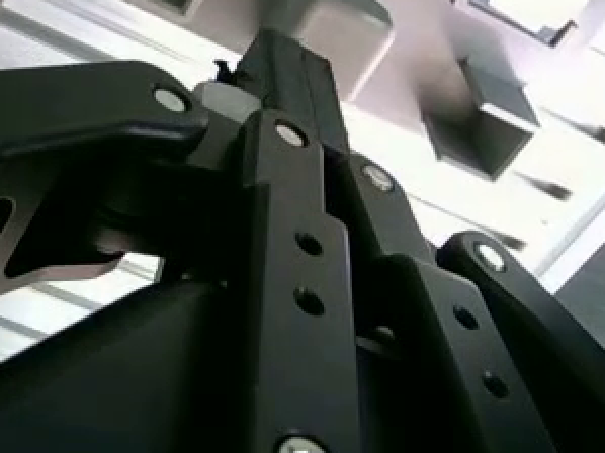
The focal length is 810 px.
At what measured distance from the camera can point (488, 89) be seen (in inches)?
14.68

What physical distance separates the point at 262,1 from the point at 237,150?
27.0cm

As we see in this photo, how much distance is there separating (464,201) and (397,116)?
0.072 m

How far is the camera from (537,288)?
11.9 centimetres

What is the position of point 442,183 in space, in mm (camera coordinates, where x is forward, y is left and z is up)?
(444, -75, 24)

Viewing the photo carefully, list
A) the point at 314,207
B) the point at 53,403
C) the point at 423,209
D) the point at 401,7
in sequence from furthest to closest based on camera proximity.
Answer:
the point at 423,209
the point at 401,7
the point at 314,207
the point at 53,403

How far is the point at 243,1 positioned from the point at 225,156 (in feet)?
0.888

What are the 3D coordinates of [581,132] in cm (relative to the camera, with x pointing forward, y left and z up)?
(43.0, -14.5, 5.0)

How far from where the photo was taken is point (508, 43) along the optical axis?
386 mm

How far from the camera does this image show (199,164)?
0.108 meters

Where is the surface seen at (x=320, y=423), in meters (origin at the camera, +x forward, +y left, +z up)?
(0.071, -0.001, -0.017)

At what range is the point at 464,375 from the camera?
8.7 centimetres

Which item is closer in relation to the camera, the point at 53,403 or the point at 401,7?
the point at 53,403

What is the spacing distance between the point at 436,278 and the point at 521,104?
0.975ft

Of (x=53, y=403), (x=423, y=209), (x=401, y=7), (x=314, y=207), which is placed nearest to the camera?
(x=53, y=403)

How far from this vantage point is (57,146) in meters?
0.092

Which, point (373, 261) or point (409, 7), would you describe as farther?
point (409, 7)

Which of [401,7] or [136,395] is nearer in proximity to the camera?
[136,395]

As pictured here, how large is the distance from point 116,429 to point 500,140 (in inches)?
13.58

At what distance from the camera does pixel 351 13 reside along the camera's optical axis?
225mm

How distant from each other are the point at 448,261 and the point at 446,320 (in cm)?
2.7

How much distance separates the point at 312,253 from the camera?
97mm

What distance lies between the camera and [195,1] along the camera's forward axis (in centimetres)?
32.3
